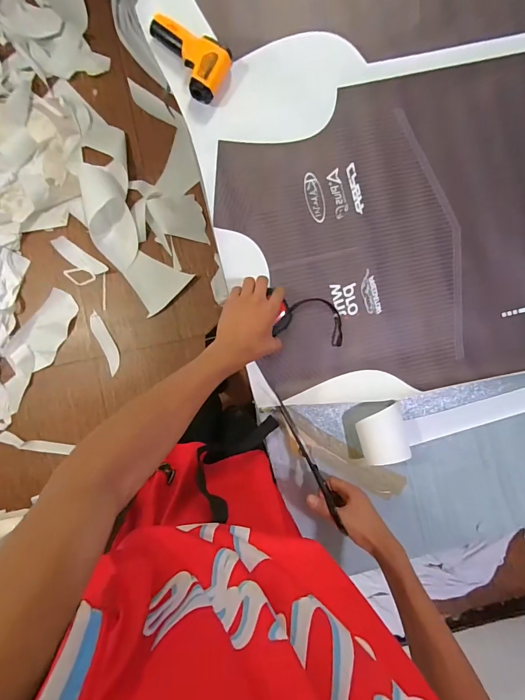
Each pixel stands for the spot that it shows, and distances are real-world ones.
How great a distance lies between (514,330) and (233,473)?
54.4 centimetres

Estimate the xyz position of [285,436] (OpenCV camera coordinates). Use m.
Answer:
(0.039, 0.147, 0.620)

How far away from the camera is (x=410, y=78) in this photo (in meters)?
0.638

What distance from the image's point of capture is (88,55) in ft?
4.282

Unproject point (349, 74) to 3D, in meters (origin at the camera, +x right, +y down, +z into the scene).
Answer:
(0.149, -0.475, 0.634)

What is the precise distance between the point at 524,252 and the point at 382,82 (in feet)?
1.278

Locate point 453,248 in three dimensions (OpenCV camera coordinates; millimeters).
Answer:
(335, -178, 644)

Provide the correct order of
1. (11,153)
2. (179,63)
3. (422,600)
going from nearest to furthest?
(422,600)
(179,63)
(11,153)

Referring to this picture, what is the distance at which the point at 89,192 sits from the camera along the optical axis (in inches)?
51.03

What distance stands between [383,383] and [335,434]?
0.394 feet

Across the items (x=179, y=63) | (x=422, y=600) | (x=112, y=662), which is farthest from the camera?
(x=179, y=63)

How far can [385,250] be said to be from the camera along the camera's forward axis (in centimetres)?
63.7

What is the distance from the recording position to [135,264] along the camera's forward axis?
4.267 feet

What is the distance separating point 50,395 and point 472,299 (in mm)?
1320

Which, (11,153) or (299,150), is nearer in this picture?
(299,150)

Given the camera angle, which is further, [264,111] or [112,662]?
[264,111]

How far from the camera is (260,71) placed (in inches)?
25.09

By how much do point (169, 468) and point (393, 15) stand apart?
85.5 centimetres

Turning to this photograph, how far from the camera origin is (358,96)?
64.0 centimetres

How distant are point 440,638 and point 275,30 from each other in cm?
96.9

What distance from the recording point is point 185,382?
1.398 feet

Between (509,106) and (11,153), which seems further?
(11,153)

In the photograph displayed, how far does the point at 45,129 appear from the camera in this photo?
1.294 metres
